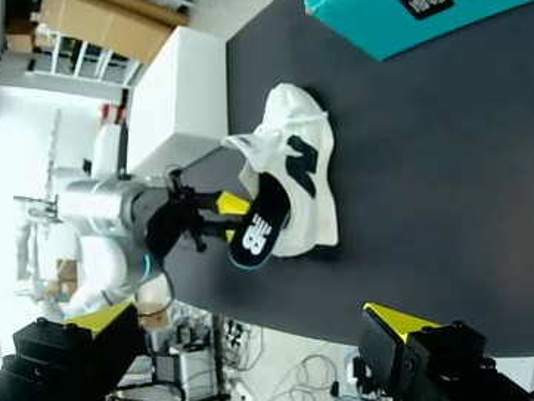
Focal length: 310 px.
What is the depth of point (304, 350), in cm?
145.2
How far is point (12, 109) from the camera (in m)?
3.756
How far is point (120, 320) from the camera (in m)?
0.091
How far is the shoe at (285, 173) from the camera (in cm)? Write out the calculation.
Real size ≈ 13.5 cm
Edges: (239, 177), (327, 171)
Size in the image = sqrt((327 - 239)^2 + (177 - 171)^2) = 88 px
Depth = focal length * real size / size in the image = 310 * 13.5 / 88 = 47.6 cm
